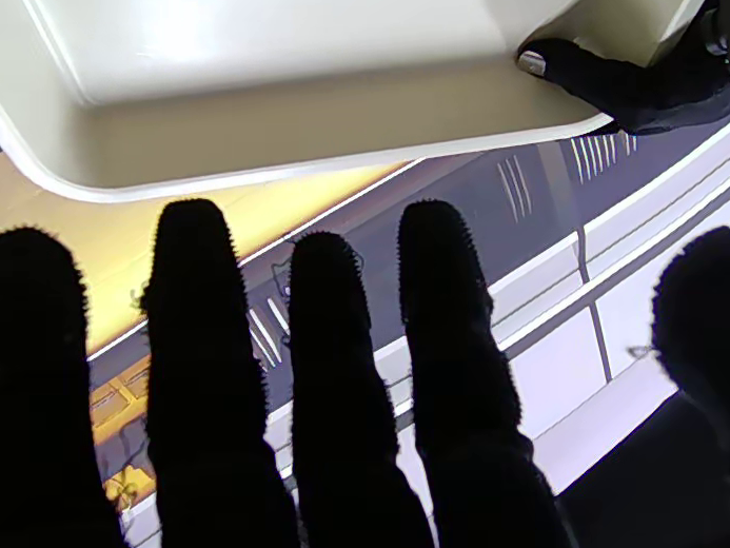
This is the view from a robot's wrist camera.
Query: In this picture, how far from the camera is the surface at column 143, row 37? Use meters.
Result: ~0.271 m
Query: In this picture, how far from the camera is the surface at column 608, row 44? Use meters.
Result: ~0.316 m
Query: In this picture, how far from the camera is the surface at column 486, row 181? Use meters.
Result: ~0.687 m
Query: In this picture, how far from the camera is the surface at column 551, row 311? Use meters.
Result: ~0.803 m
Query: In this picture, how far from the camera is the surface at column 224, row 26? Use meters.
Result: ~0.278 m
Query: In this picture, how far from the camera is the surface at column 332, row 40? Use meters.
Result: ~0.299 m
